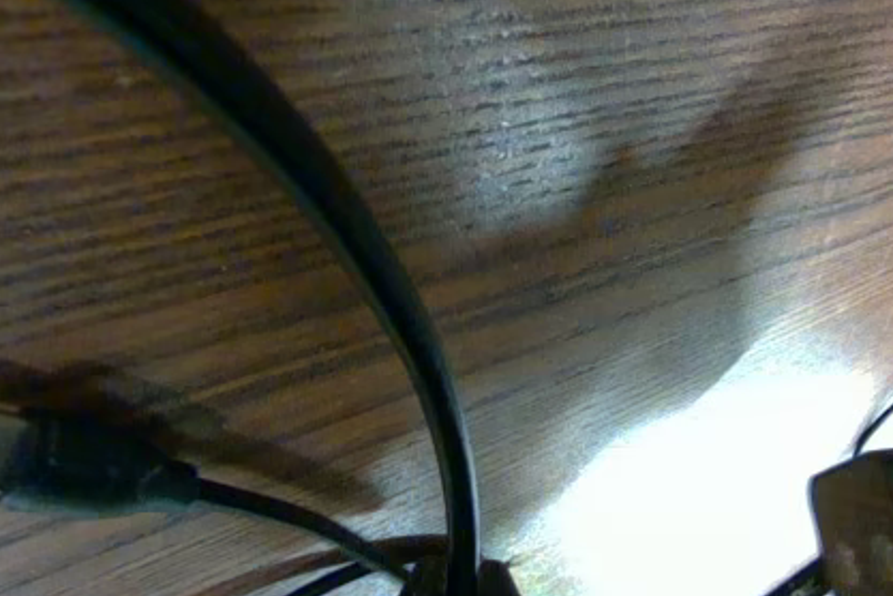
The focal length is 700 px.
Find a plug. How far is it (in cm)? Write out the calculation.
Pixel: (43, 459)
Edge pixels: (52, 509), (63, 415)
Span in pixels = √((63 − 52)² + (509 − 415)²) = 95 px
Real span ≈ 1.1 cm
Distance = focal length × real span ÷ span in pixels = 700 × 1.1 ÷ 95 = 8.1 cm
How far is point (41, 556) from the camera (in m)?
0.086
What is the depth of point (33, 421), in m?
0.073
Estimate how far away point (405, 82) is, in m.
0.073
